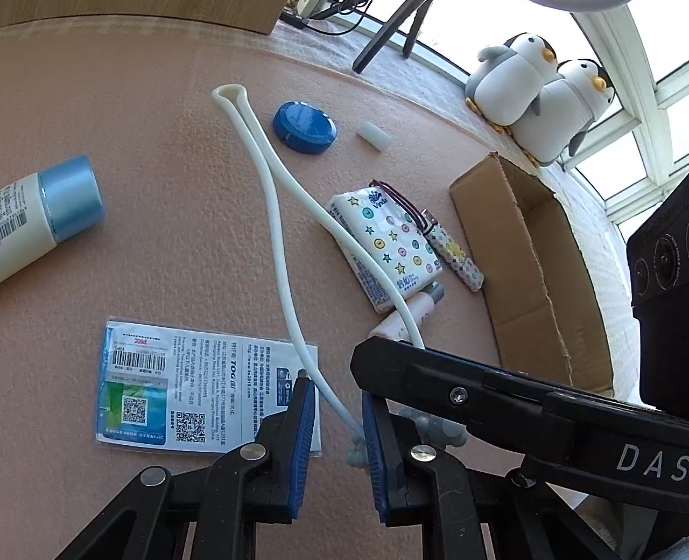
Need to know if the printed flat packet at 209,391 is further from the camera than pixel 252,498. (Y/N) Y.
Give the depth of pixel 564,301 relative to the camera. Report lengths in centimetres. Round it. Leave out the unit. 37
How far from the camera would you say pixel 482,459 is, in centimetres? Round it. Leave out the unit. 22
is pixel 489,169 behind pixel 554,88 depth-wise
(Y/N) N.
